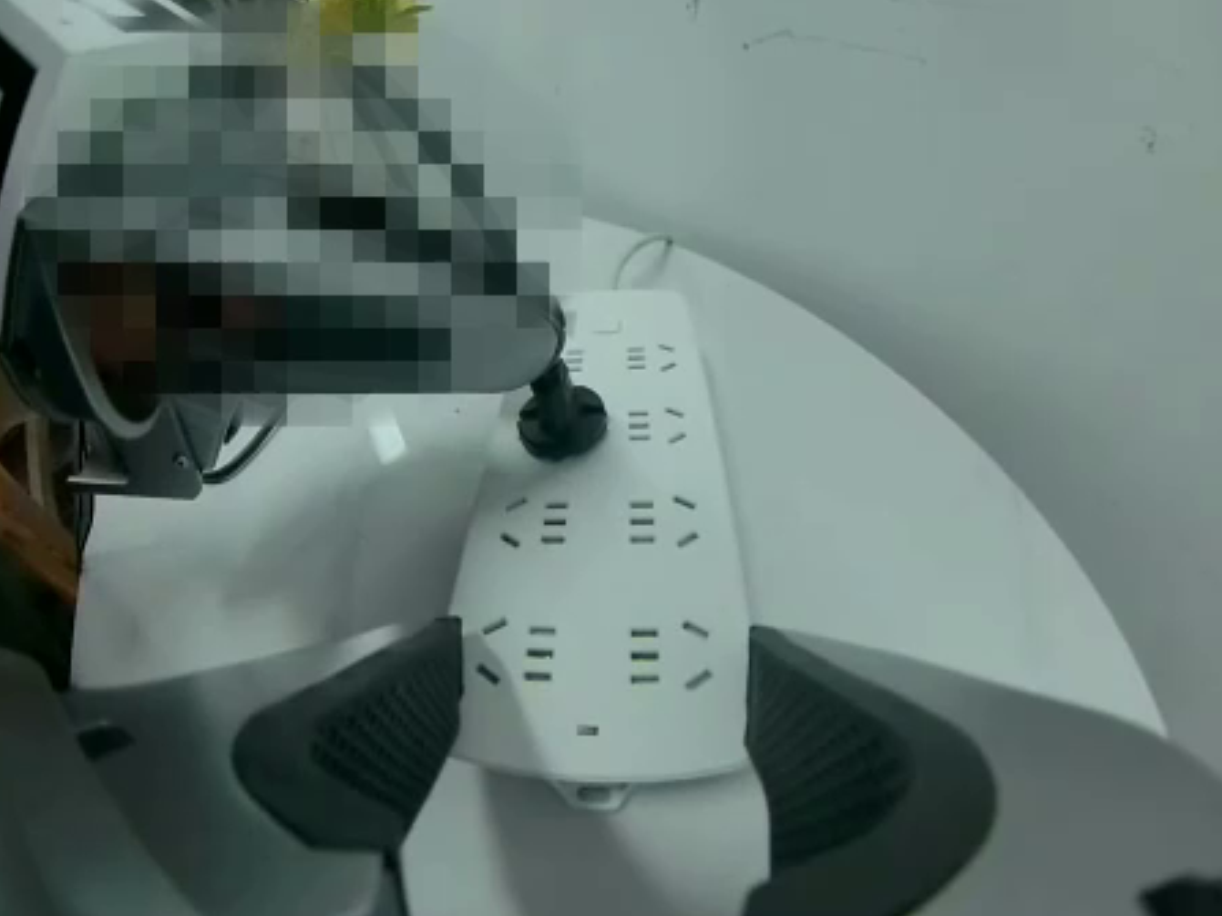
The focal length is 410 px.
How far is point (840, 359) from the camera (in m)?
0.249
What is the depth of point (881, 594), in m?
0.143
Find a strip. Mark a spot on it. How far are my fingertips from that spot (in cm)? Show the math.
Where the fingertips would meet: pixel (566, 621), depth ~ 10.7 cm
Strip: pixel (616, 553), depth ~ 11.3 cm
Ahead = object depth - fingertip depth = 11.3 - 10.7 = 0.6 cm
Right of the fingertips ~ 1.4 cm
Down from the fingertips ~ -1.7 cm
Total distance = sqrt(ahead**2 + right**2 + down**2) = sqrt(0.6**2 + 1.4**2 + (-1.7)**2) = 2.3 cm
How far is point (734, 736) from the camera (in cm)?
8.3
